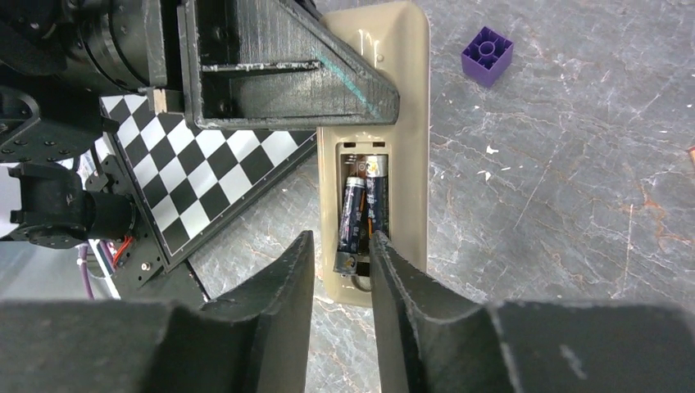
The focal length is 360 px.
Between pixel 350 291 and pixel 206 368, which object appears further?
pixel 350 291

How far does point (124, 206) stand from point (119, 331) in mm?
506

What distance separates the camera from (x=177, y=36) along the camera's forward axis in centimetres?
14.9

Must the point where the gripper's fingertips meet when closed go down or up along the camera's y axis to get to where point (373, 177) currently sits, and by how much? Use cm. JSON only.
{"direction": "up", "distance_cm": 2.5}

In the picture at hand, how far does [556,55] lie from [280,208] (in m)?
0.322

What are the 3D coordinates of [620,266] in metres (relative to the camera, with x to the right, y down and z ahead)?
(0.229, 0.057, 0.293)

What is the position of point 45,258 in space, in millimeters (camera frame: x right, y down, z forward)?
(-473, 96, 553)

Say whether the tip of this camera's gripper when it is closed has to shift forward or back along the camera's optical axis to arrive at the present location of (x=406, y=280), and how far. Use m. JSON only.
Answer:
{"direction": "back", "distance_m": 0.056}

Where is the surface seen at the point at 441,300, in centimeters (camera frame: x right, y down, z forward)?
(2.1, 2.3, 7.9)

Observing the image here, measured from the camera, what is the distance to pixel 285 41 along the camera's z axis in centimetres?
14.1

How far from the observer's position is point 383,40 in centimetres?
13.5

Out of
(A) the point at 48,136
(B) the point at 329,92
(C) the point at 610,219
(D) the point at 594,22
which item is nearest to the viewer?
(B) the point at 329,92

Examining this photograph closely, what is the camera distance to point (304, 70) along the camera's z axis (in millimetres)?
139

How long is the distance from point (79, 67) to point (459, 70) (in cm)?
31.8

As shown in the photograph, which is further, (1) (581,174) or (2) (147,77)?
(1) (581,174)

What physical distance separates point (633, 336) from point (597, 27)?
0.392 metres

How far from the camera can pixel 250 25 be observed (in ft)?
0.477

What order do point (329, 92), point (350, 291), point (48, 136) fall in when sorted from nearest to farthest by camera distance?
point (329, 92) < point (350, 291) < point (48, 136)

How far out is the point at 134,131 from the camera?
491 mm

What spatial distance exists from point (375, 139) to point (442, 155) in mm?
230

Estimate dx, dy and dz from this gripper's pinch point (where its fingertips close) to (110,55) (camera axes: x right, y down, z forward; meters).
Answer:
(-0.114, -0.086, 0.022)

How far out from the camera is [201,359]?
48 mm

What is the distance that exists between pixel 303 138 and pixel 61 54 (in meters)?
0.232

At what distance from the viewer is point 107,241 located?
503 mm

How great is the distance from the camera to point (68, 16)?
17.4 centimetres

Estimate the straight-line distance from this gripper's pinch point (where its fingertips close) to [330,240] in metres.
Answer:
0.013

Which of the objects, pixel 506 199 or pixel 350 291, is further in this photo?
pixel 506 199
